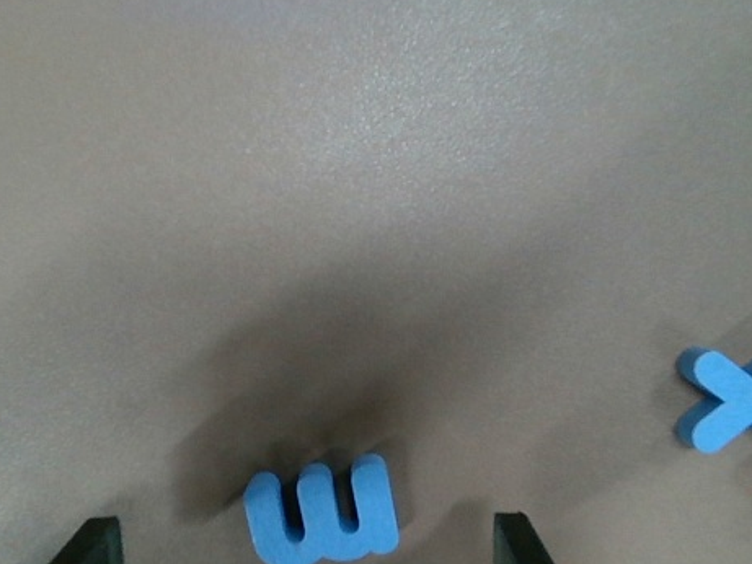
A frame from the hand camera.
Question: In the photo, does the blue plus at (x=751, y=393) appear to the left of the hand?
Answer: No

